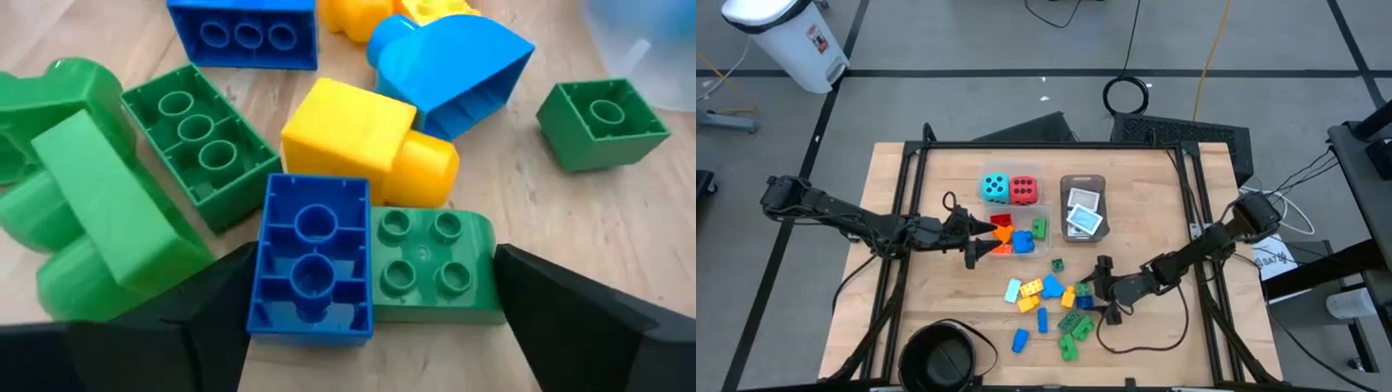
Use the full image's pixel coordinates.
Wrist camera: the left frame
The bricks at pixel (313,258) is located 3.1 cm from the end effector's fingertips.
